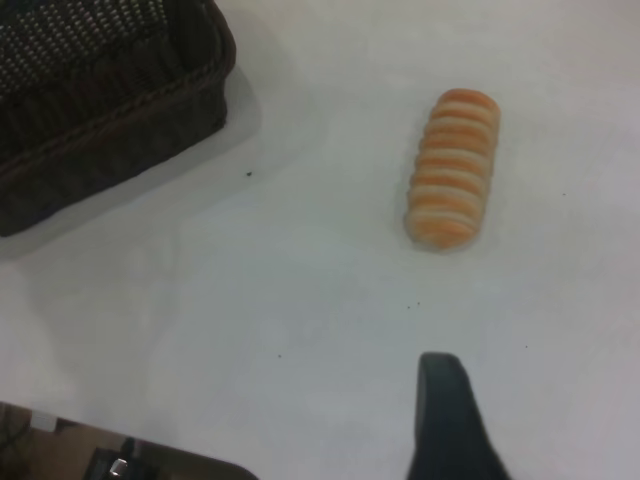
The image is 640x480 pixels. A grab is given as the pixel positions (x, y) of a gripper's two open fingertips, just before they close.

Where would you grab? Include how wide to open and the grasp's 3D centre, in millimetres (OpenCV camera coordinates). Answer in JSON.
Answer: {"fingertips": [[401, 164], [501, 181]], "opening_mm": 84, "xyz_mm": [116, -62, 522]}

